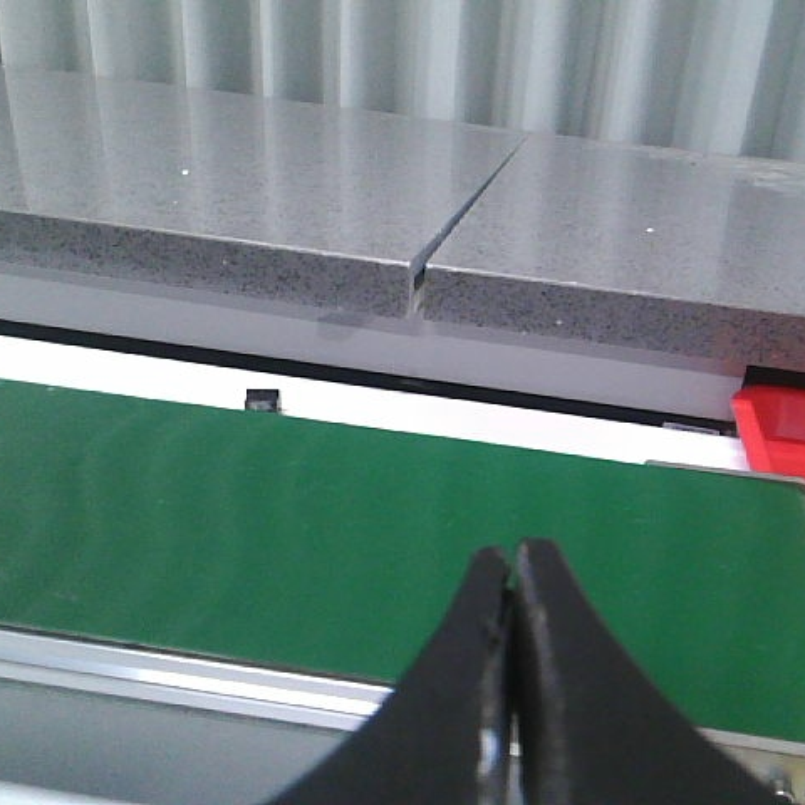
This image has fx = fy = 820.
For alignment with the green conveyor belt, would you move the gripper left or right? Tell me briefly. Left, I think.
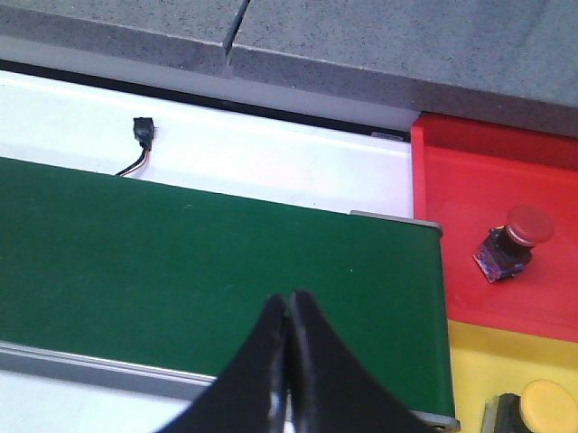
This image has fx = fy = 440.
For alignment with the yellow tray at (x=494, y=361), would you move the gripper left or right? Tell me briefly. Right, I think.
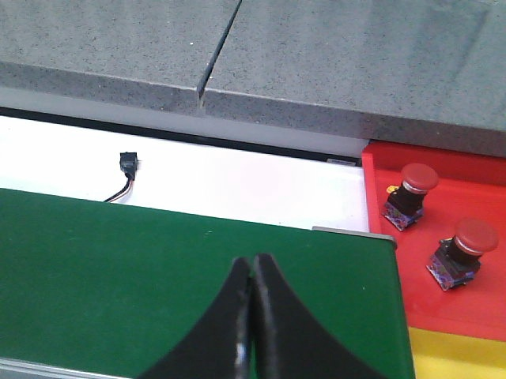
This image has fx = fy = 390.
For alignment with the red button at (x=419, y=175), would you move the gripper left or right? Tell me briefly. Right, I think.
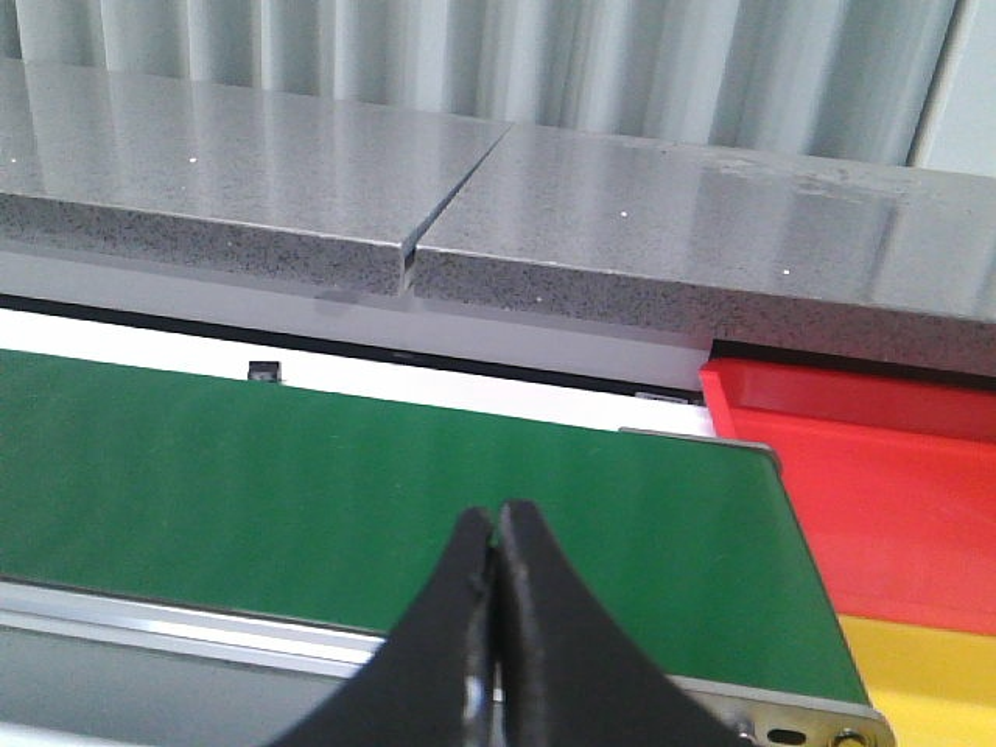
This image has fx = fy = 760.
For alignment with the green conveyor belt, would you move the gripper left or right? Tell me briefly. Left, I think.
